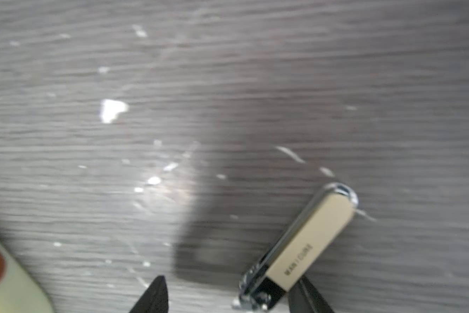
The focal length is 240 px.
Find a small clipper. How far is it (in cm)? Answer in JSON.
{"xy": [327, 214], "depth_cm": 8.1}
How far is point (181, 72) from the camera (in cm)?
7.8
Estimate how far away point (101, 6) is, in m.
0.075
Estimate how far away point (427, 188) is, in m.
0.076
